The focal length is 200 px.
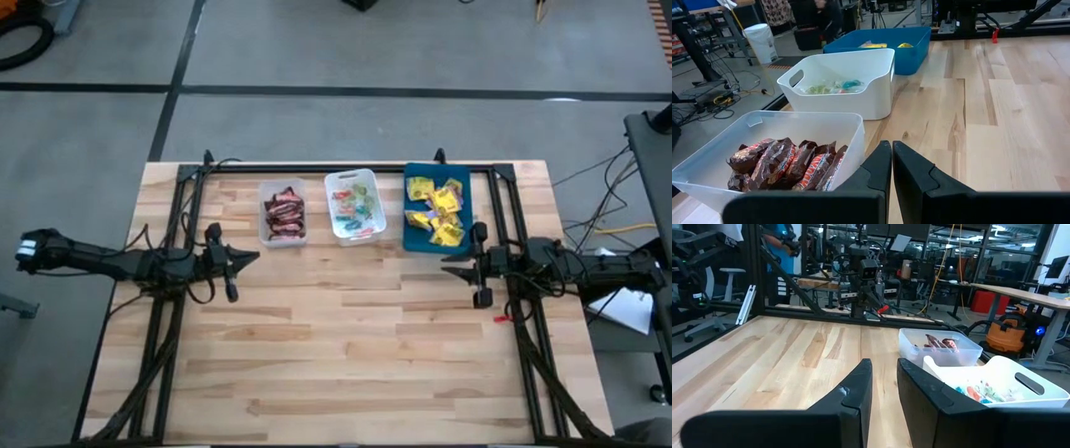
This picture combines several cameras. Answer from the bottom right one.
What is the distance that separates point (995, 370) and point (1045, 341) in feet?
8.97

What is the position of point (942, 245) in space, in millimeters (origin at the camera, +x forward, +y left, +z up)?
(3872, -1394, 1721)

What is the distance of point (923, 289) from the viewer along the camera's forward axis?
407.0 centimetres

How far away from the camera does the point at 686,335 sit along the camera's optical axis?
2293 millimetres

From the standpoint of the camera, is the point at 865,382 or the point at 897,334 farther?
the point at 897,334

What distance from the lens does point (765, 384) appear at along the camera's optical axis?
0.37m

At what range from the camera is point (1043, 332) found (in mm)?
2591

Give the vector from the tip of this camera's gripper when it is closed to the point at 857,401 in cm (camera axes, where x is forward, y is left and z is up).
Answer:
(-4.6, 1.4, -0.2)

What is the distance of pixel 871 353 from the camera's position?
1.794 ft

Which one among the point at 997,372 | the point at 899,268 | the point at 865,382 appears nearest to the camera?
the point at 865,382

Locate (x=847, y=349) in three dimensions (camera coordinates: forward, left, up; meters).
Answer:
(0.555, 0.062, -0.038)

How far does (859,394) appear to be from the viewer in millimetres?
67

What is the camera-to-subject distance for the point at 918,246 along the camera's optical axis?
3.83 meters

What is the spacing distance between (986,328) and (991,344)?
23.97 inches

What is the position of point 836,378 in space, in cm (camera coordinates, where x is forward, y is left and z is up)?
(41.7, 6.8, -9.0)

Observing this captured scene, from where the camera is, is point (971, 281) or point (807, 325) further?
point (971, 281)

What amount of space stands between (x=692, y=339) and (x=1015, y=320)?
4071mm

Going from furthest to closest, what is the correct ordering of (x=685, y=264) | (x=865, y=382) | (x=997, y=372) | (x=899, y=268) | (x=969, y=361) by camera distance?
(x=899, y=268), (x=685, y=264), (x=969, y=361), (x=997, y=372), (x=865, y=382)

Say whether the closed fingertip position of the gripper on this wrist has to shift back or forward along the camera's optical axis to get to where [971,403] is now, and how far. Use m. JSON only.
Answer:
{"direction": "back", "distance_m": 0.047}

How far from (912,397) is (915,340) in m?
0.50

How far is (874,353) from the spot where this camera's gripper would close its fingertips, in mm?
440

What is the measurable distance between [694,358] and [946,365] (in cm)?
56.1

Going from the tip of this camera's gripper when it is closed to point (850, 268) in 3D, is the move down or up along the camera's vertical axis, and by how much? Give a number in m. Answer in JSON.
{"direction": "up", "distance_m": 0.213}

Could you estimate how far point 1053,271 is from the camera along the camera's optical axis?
3071 millimetres

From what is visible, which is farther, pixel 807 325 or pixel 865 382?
pixel 807 325

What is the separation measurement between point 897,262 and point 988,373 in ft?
12.36

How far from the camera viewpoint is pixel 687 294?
695mm
